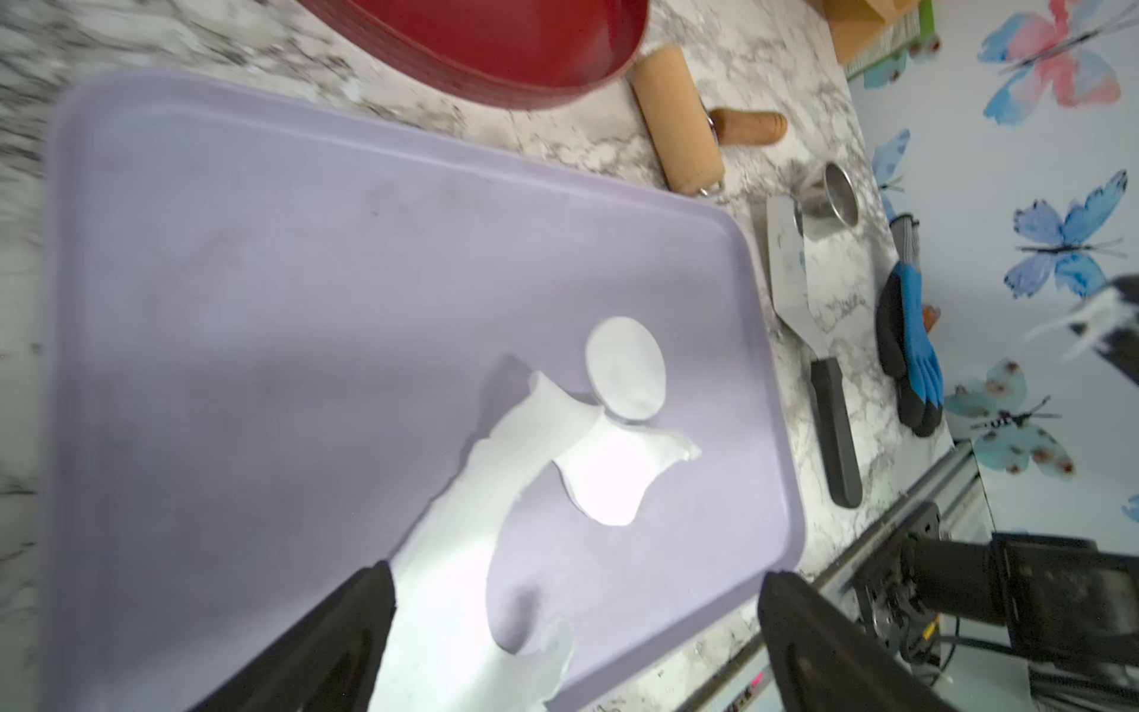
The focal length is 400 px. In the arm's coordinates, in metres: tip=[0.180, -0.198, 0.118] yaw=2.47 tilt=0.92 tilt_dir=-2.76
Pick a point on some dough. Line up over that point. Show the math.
Dough: at (443, 585)
Going straight down, the gripper lands at: (447, 542)
Error right in the picture ≈ -0.001 m
Error up in the picture ≈ -0.017 m
Picture right, in the arm's axes = (cos(yaw), sin(yaw)) = (cos(2.47), sin(2.47)) = (-0.783, 0.622)
Picture up, in the arm's axes = (-sin(yaw), cos(yaw)) = (-0.622, -0.783)
Move = error right · picture right + error up · picture up = -0.001 · (-0.783, 0.622) + (-0.017) · (-0.622, -0.783) = (0.011, 0.013) m
Goal = tip + move = (0.180, -0.198) + (0.011, 0.013) = (0.191, -0.185) m
Length of the move = √(0.011² + 0.013²) = 0.017 m
Lined up to begin with (within 0.02 m)? 0.017 < 0.02, so yes
